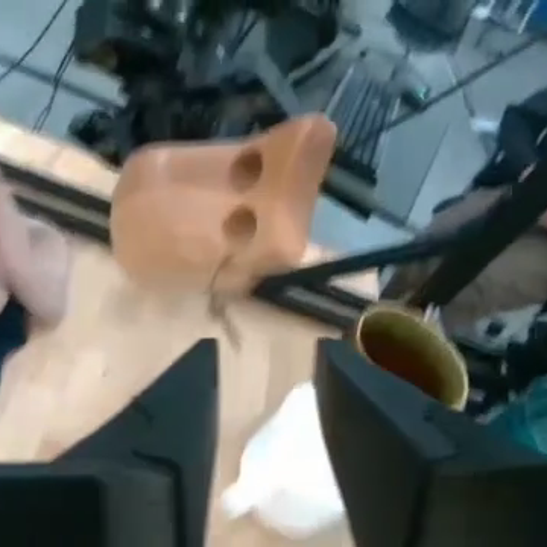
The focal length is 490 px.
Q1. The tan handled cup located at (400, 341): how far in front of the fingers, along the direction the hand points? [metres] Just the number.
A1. 0.285

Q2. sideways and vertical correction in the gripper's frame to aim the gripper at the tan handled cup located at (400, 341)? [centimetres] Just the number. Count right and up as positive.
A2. [14.1, -14.1]

